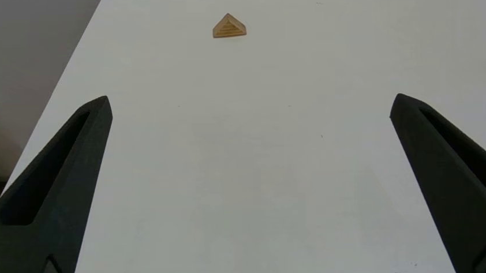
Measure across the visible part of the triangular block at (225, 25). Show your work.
Physical span ≈ 4.2 cm
Edges: (214, 26), (243, 24)
Span in the image = √((243 - 214)² + (26 - 24)²) = 29 px
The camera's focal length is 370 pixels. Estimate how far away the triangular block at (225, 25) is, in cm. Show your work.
Distance = focal length × physical span / span in the image = 370 × 4.2 / 29 = 53.6 cm
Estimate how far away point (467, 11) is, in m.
0.53
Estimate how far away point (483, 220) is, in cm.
7.8
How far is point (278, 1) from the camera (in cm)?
59.2
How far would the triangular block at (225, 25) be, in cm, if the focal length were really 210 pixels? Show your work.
Distance = focal length × physical span / span in the image = 210 × 4.2 / 29 = 30.4 cm
